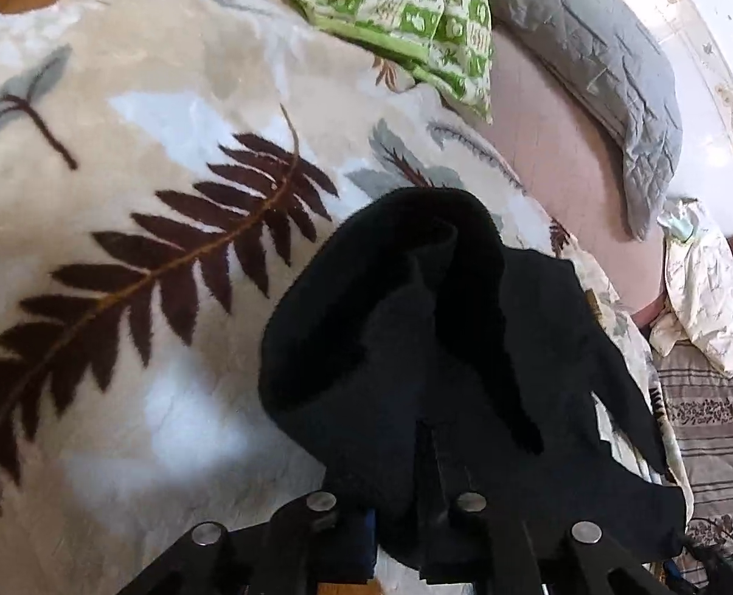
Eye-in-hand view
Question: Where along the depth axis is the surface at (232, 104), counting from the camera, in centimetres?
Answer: around 16.0 centimetres

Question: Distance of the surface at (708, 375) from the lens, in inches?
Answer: around 21.4 inches

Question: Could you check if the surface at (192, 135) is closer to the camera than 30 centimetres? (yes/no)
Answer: yes

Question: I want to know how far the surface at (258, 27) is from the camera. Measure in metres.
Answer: around 0.156 metres

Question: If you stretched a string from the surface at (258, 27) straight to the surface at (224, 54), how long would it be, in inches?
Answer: around 1.4 inches

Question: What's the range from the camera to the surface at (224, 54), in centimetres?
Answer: around 14.1 centimetres

